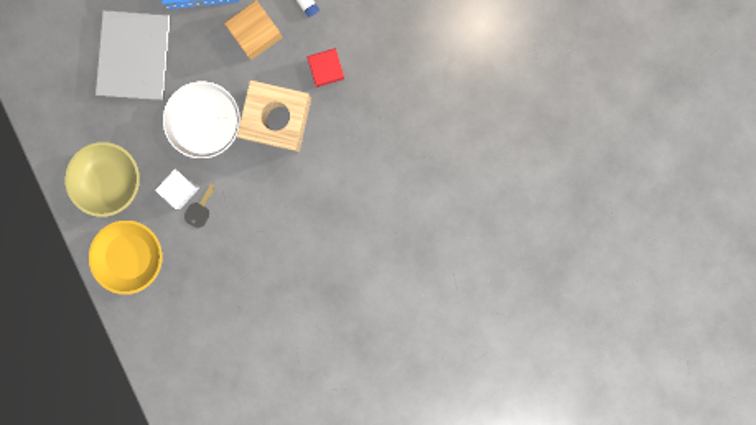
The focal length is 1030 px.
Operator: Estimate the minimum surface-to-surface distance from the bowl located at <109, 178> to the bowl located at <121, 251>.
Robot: 10mm
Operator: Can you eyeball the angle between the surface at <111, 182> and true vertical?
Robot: 90°
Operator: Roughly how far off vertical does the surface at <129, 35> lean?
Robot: 90°
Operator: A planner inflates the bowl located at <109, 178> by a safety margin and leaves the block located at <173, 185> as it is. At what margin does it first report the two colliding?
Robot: 19mm
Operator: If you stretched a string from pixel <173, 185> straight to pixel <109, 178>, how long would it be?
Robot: 80mm
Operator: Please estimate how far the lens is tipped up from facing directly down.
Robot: 2°
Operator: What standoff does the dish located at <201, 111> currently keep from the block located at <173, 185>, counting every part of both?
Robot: 17mm
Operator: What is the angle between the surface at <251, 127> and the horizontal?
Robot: 0°
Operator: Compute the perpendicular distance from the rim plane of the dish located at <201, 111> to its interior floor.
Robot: 17mm
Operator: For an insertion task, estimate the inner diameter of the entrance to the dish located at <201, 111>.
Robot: 81mm
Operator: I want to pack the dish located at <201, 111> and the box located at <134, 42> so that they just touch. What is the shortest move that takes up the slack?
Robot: 8mm
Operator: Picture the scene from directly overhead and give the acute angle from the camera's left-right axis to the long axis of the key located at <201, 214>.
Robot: 61°
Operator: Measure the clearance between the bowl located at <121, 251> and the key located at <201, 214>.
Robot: 36mm
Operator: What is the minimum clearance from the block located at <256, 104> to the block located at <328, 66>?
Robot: 13mm
